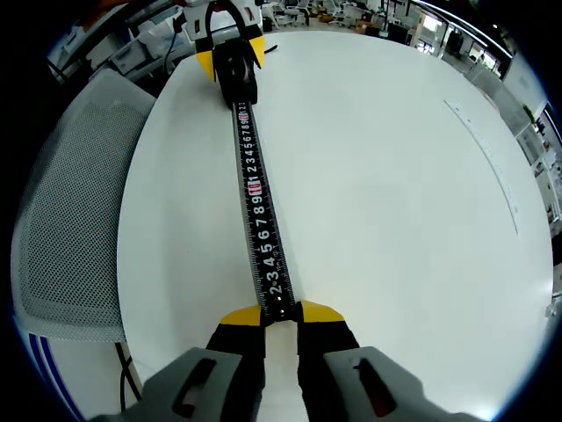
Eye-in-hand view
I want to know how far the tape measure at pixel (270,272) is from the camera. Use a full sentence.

The tape measure at pixel (270,272) is at a depth of 4.7in.

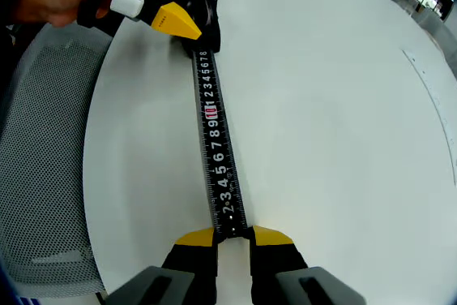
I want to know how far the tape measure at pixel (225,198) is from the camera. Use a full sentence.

The tape measure at pixel (225,198) is at a depth of 4.7in.

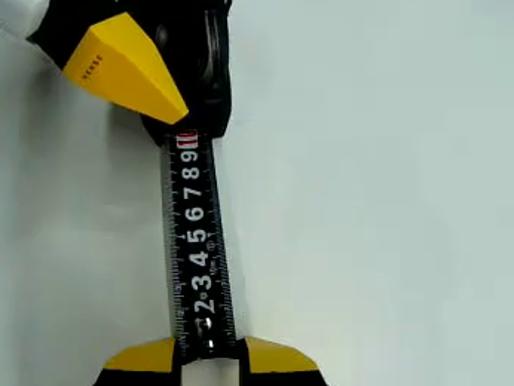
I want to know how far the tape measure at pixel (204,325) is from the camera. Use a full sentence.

The tape measure at pixel (204,325) is at a depth of 4.6in.

